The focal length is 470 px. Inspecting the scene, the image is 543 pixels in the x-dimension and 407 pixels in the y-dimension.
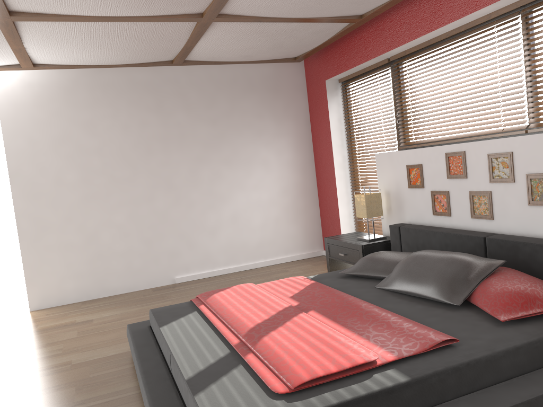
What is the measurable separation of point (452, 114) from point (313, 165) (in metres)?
2.26

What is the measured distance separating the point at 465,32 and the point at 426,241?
1.66 metres

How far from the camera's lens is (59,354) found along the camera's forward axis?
345 cm

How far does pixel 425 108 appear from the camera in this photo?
4.17 m

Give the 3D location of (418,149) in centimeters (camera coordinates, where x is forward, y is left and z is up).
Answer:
(389, -122, 45)

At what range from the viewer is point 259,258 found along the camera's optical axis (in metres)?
5.69

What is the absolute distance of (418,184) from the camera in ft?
13.0

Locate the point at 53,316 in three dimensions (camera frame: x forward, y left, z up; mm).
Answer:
(4511, 2093, -1086)

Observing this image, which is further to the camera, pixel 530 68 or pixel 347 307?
pixel 530 68

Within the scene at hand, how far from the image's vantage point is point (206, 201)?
5.44 m

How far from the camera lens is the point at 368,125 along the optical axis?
16.5 ft

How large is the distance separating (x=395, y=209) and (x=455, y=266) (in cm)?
166

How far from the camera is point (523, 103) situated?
10.8 ft

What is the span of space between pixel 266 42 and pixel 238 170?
1701 mm

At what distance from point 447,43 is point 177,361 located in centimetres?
325

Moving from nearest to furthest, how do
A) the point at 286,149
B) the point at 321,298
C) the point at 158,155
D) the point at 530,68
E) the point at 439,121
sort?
1. the point at 321,298
2. the point at 530,68
3. the point at 439,121
4. the point at 158,155
5. the point at 286,149

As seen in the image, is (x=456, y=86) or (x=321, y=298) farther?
(x=456, y=86)

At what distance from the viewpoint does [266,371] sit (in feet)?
6.49

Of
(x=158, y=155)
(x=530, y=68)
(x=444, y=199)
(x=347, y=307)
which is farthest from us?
(x=158, y=155)

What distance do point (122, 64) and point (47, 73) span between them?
2.65 ft

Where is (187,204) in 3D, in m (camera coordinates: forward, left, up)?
(5.36, 0.95, -0.02)

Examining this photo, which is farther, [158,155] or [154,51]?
[158,155]

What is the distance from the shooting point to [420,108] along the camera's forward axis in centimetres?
424
